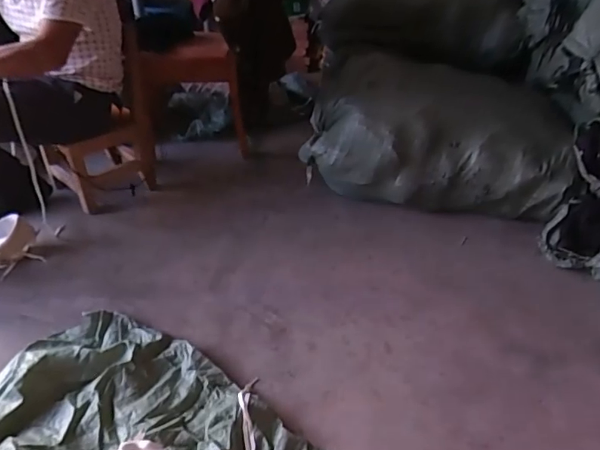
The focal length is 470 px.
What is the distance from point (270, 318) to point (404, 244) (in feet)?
2.005

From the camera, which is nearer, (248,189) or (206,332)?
(206,332)

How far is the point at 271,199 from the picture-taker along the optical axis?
5.964ft

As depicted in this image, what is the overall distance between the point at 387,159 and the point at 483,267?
50.4 centimetres

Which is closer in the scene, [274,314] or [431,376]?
[431,376]

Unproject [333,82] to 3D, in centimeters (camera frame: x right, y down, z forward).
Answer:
(12.8, -54.3, 179.6)

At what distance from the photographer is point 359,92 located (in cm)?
173.8

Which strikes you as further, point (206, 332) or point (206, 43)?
point (206, 43)

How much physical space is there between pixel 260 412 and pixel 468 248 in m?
0.986

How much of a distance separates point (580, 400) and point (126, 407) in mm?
1085

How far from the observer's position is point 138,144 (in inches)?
69.42

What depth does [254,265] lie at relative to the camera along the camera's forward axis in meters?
1.543

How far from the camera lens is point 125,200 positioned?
68.96 inches

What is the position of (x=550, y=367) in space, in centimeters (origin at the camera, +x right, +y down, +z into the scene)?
(68.4, 38.9, 125.8)

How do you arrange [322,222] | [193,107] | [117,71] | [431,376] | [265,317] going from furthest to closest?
[193,107], [322,222], [117,71], [265,317], [431,376]

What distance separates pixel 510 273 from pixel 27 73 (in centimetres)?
155.9

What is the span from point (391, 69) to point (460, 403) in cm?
127.9

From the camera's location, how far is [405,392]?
1.167 metres

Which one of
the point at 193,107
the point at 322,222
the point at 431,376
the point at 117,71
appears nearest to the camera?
the point at 431,376

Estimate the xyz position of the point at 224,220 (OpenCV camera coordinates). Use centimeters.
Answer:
(-27.3, -1.6, 174.0)

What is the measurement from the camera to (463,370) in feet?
3.840

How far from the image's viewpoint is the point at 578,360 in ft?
4.224

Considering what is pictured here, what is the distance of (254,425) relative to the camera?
104.3 centimetres
